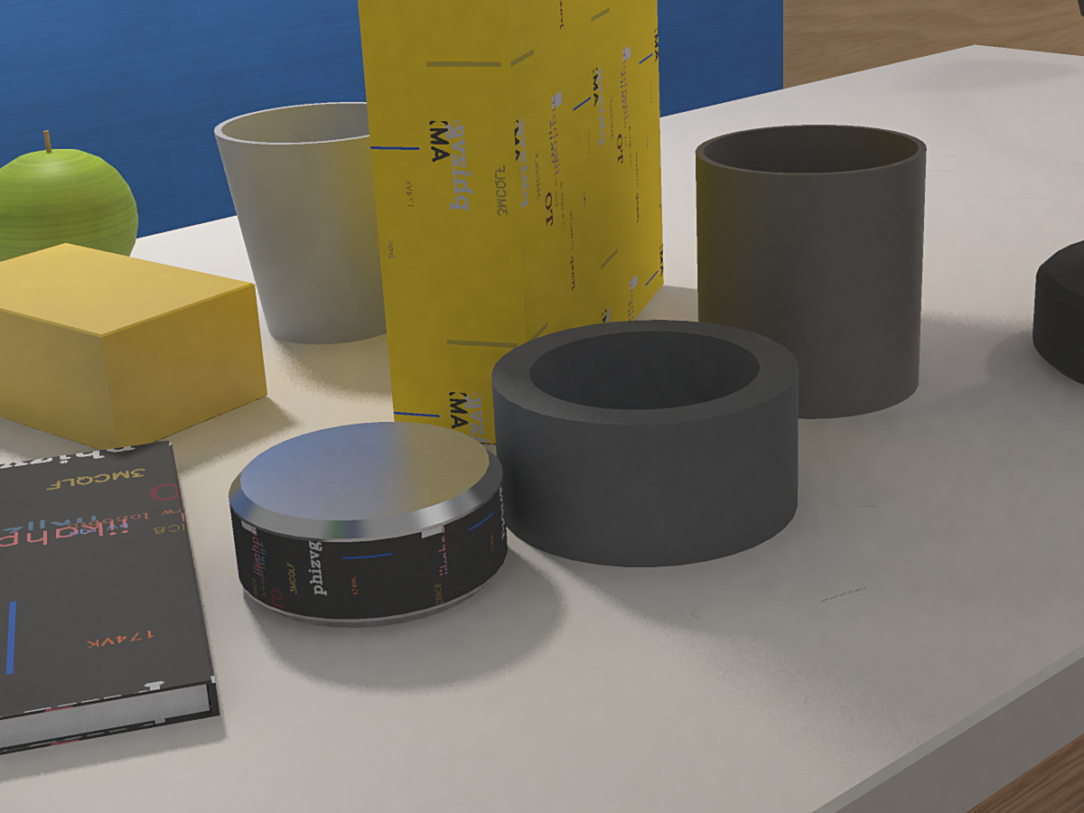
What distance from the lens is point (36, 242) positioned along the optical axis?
80.0 centimetres

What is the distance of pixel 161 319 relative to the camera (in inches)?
24.98

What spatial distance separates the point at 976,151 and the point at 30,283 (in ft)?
1.962

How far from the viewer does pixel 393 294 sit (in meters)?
0.614

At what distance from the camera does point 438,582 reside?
0.495 m

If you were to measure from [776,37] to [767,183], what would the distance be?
0.992 metres

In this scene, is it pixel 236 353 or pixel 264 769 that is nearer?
pixel 264 769

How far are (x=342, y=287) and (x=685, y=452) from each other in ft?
0.868

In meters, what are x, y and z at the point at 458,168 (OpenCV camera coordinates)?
(-0.029, -0.083, 0.589)

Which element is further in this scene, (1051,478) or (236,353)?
(236,353)

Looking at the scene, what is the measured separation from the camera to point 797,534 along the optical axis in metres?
0.541

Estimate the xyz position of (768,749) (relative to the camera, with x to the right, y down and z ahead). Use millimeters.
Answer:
(57, 87, 426)

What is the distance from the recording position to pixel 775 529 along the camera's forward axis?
541mm

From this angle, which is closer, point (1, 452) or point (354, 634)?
point (354, 634)

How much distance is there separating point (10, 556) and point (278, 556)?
0.098 m

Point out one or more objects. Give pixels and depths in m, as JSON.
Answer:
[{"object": "cup", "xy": [308, 219], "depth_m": 0.715}, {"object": "box", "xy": [123, 346], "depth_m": 0.623}]

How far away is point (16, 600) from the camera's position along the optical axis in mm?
500

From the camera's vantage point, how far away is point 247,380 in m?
0.675
